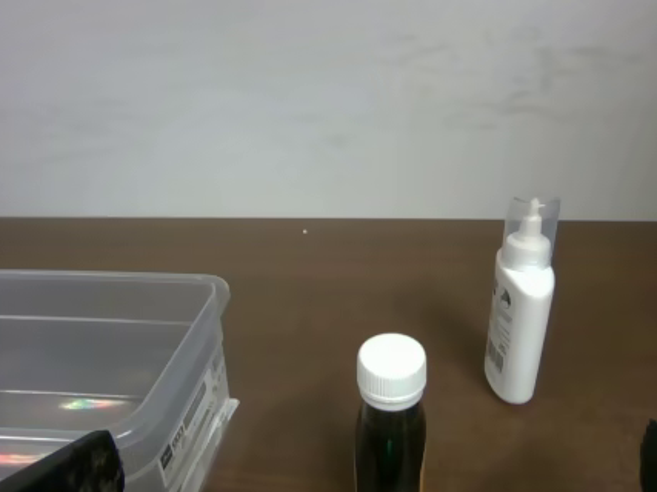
(1) Quick check: the white spray bottle seen at [522, 305] wider than 0.08 meters?
1) Yes 2) No
Solution: 2) No
(2) If you measured straight from the white cap seen at [393, 369] to the white spray bottle seen at [522, 305] with a ruler, what would you get?
1) 0.13 meters 2) 0.06 meters 3) 0.26 meters 4) 0.52 meters
Solution: 1) 0.13 meters
(3) Identify the one closer to the camera: the white cap seen at [393, 369] or the white spray bottle seen at [522, 305].
1) the white cap 2) the white spray bottle
Solution: 1) the white cap
